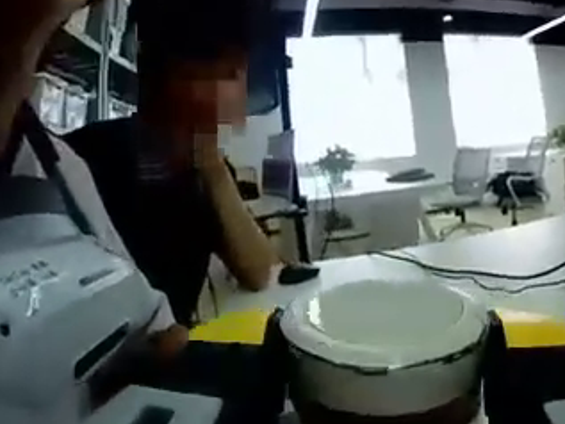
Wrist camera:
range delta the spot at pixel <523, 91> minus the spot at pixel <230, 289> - 3.72 m
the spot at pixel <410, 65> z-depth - 4.69 m
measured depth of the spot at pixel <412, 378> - 0.08 m
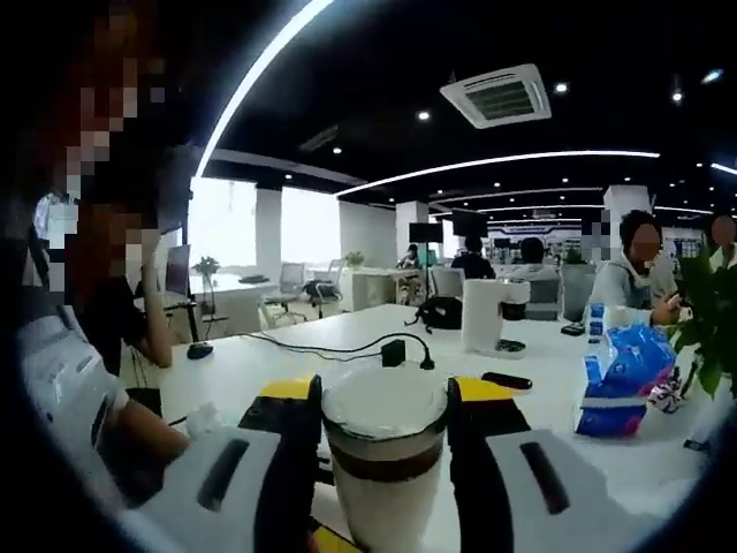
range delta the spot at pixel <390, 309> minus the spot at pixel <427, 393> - 1.20 m
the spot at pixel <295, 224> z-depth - 5.20 m
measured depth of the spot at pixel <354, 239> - 6.10 m
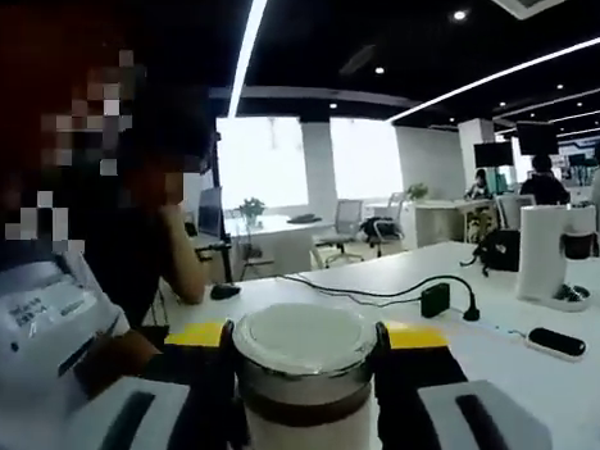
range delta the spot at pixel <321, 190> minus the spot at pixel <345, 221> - 1.38 m
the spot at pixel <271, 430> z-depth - 0.08 m
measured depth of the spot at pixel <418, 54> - 3.07 m
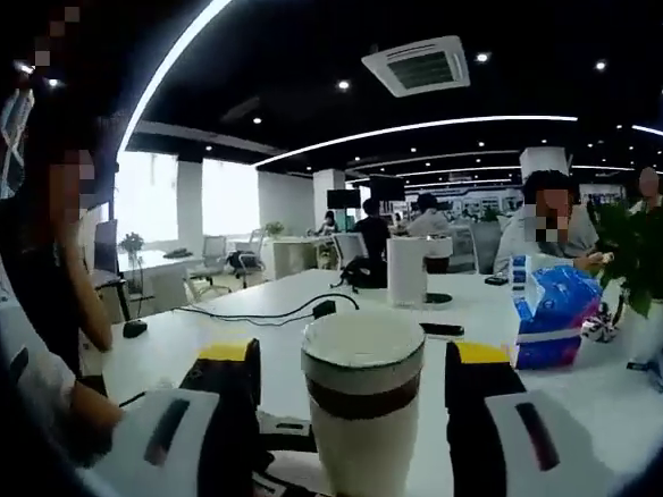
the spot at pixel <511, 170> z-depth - 4.49 m
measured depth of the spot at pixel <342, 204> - 4.40 m
